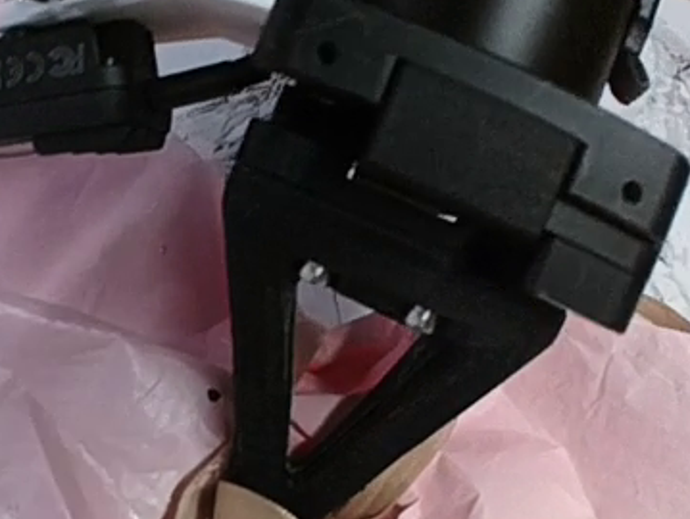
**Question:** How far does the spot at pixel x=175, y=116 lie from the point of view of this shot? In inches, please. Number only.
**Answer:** 11.3

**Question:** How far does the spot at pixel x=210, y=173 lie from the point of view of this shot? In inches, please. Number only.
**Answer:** 7.5

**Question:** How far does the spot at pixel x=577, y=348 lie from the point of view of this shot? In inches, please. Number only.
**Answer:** 6.7

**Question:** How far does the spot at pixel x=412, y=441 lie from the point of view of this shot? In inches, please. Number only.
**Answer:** 5.0

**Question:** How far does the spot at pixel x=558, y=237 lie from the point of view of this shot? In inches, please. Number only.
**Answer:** 3.5

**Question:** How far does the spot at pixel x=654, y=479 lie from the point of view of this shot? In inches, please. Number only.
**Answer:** 5.8

